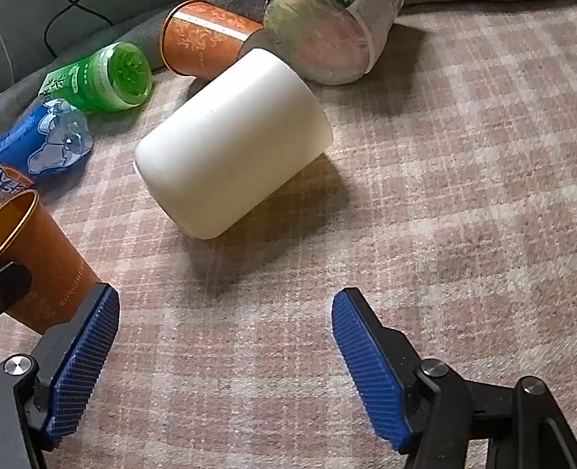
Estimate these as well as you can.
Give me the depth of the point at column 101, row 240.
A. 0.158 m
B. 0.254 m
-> B
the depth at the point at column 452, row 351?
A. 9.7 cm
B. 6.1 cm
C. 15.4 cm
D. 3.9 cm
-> C
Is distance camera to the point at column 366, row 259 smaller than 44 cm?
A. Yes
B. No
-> A
